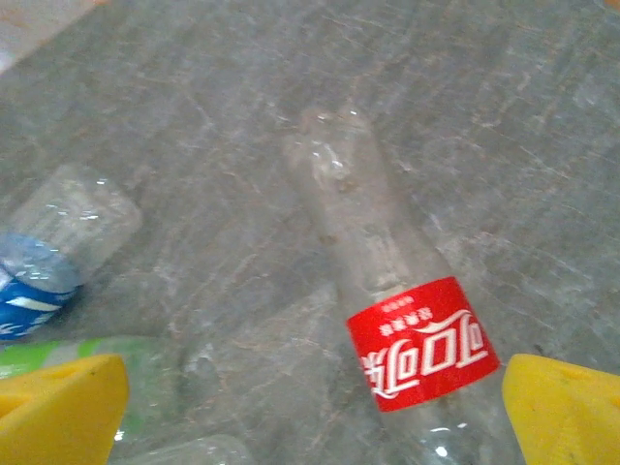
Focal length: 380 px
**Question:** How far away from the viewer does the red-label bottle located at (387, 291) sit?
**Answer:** 6.9 inches.

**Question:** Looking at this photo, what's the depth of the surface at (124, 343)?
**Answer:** 8.5 inches.

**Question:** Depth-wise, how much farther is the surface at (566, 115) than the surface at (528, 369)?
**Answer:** 5.9 inches.

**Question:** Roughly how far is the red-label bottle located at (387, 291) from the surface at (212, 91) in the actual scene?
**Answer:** 9.1 inches.

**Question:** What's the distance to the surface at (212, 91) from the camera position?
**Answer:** 12.3 inches.

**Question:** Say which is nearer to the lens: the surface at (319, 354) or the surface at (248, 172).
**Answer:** The surface at (319, 354).

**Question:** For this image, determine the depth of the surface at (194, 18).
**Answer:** 13.4 inches.

